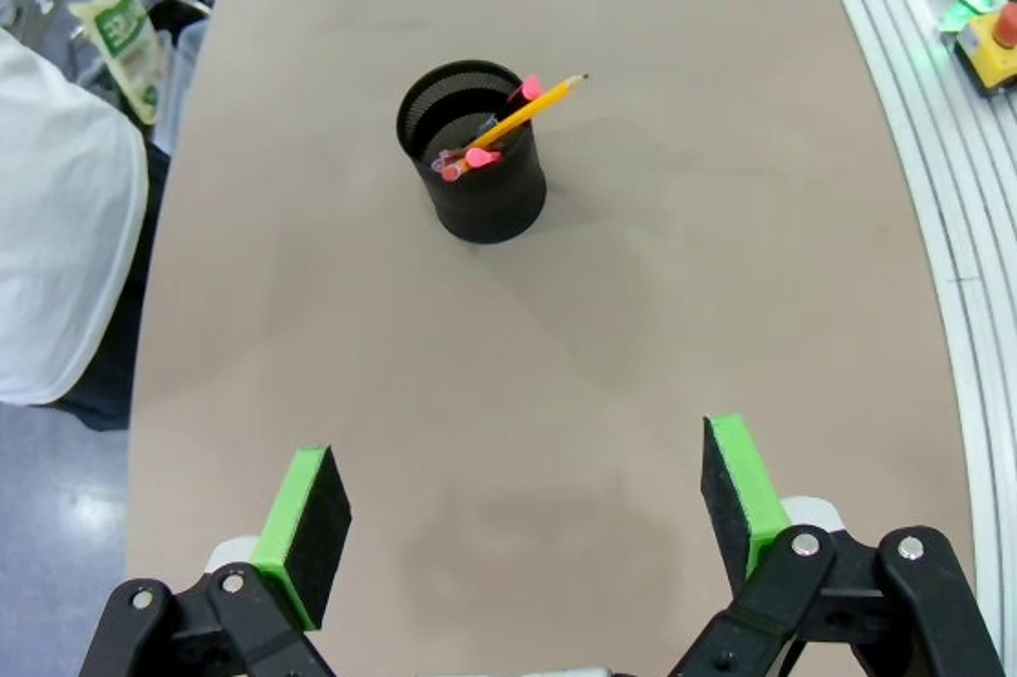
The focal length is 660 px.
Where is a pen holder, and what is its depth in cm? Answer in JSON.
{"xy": [491, 204], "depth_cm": 41.5}
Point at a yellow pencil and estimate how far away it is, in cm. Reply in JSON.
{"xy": [491, 134], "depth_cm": 36.1}
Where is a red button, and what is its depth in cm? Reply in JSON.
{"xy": [1014, 21], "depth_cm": 51.1}
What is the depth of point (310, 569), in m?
0.120
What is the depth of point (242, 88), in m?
0.553
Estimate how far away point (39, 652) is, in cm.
123.8
